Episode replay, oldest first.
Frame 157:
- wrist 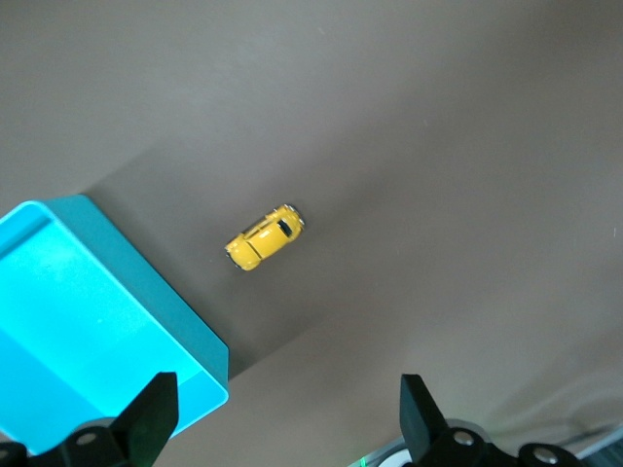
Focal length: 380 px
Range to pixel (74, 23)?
Seen from the camera, pixel (74, 23) lies at a depth of 42.3 centimetres.
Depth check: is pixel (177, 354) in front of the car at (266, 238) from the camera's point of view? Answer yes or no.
no
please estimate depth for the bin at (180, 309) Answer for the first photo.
The distance between the lens and the bin at (180, 309) is 51.0 centimetres.
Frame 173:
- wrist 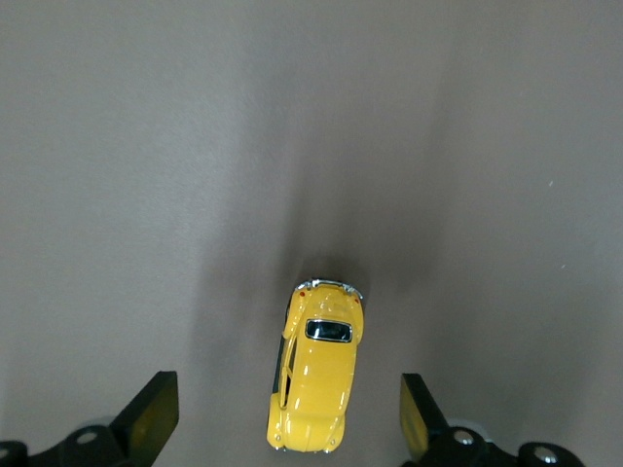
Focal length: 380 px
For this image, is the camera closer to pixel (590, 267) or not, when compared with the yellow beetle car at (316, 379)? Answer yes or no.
no
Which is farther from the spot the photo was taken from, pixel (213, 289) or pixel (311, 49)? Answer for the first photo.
Looking at pixel (213, 289) and pixel (311, 49), the one further back is pixel (213, 289).
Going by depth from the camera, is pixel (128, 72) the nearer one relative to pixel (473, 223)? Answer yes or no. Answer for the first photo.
yes
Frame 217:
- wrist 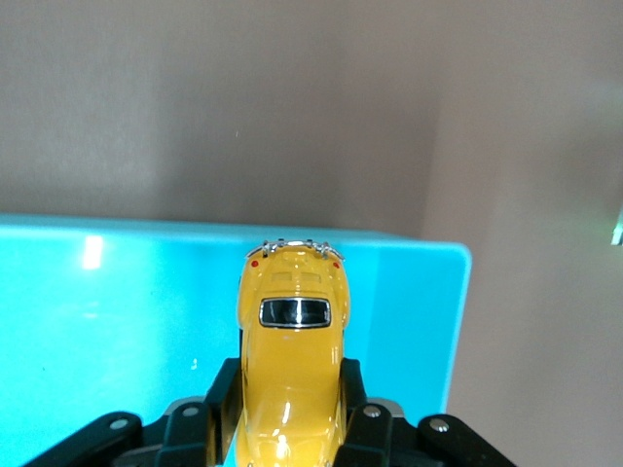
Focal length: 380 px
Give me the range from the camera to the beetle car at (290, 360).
Measured from the camera, the beetle car at (290, 360) is 13.9 centimetres away.
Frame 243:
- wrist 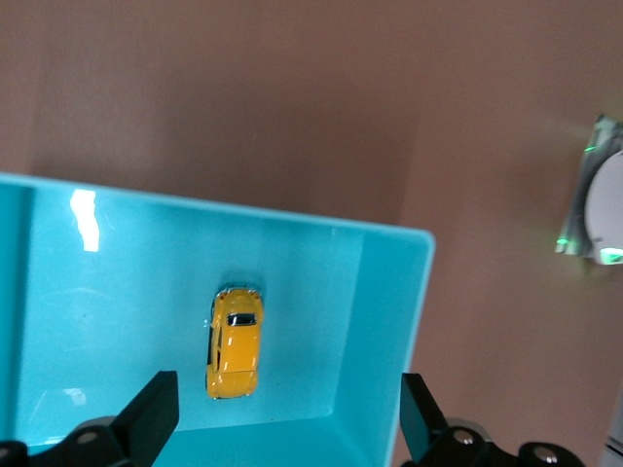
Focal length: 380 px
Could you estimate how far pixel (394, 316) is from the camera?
The distance from the camera to pixel (394, 316) is 34.3 centimetres.
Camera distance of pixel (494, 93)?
Pixel (494, 93) sits 43.8 centimetres from the camera.
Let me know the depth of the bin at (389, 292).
The camera's distance to the bin at (389, 292) comes out to 35.2 centimetres.
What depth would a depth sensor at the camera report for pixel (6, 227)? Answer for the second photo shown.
Pixel (6, 227) sits 20.8 centimetres from the camera.
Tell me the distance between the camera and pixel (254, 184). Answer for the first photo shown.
The camera depth at pixel (254, 184) is 50.0 centimetres.
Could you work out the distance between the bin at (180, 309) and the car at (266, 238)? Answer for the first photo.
Going straight from the bin at (180, 309) to the car at (266, 238) covers 15.6 centimetres.
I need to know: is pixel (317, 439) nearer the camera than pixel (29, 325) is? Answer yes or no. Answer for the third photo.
yes
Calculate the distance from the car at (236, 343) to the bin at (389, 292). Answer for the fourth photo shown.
The actual distance between the car at (236, 343) and the bin at (389, 292) is close to 14.7 centimetres.
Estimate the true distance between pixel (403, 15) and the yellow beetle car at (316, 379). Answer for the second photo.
Straight-line distance, pixel (403, 15) to the yellow beetle car at (316, 379): 21.2 centimetres.
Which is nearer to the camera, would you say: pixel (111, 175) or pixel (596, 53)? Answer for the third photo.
For pixel (111, 175) versus pixel (596, 53), closer to the camera is pixel (111, 175).
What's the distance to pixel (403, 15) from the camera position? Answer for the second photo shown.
Measured from the camera, pixel (403, 15) is 21.9 centimetres away.
